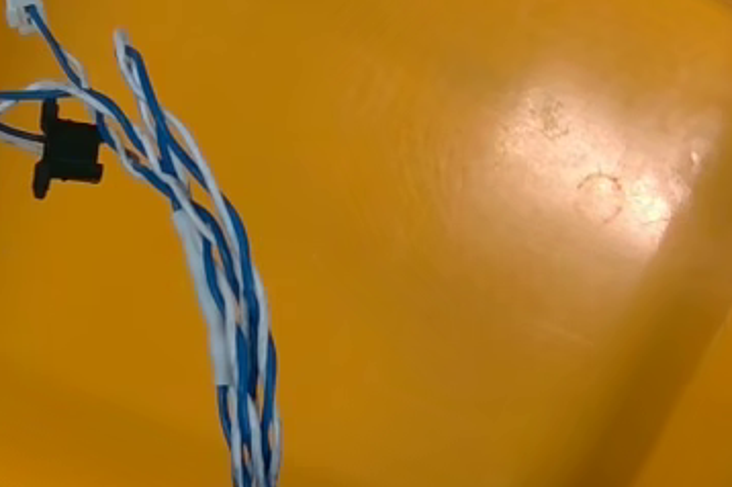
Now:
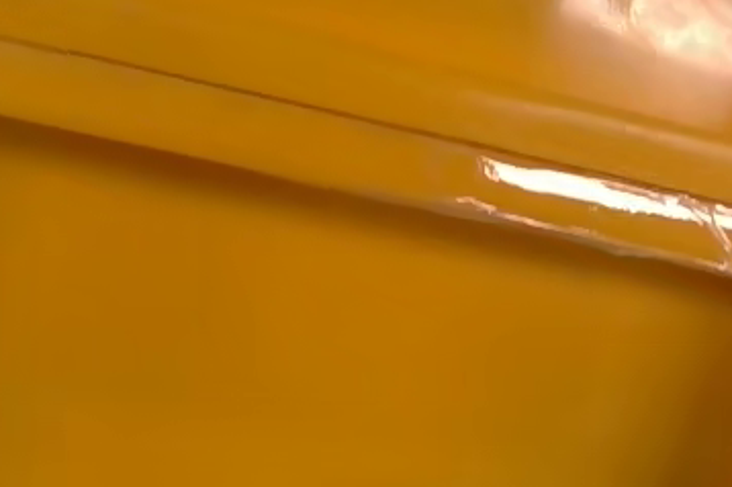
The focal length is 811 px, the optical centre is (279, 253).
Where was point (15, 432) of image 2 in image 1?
out of view
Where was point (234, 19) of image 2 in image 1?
out of view
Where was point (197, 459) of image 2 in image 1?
out of view
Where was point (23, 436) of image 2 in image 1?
out of view
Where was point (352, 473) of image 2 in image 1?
out of view
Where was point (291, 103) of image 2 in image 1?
out of view
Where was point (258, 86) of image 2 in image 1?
out of view
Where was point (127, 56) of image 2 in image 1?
out of view
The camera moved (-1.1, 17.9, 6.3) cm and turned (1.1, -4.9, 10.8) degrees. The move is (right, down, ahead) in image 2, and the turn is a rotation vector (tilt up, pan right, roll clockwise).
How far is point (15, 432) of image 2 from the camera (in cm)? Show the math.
In image 1: out of view, so can't triangulate
Depth by eye ≈ 24.1 cm
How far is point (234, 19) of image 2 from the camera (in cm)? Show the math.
In image 1: out of view, so can't triangulate
Depth by eye ≈ 16.8 cm
